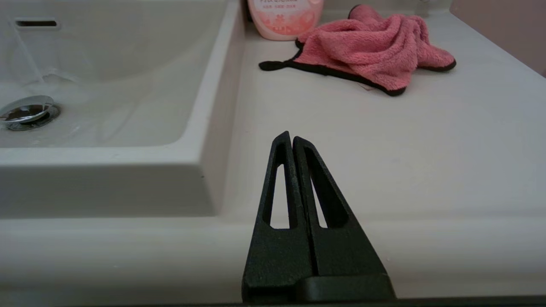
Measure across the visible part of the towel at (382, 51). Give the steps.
Real span ≈ 19.7 cm
Opposite edges: (302, 35), (455, 66)
Apparent span = √((455 − 302)² + (66 − 35)²) = 156 px
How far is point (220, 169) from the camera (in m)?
0.207
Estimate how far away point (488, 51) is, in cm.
37.0
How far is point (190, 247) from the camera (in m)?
0.177
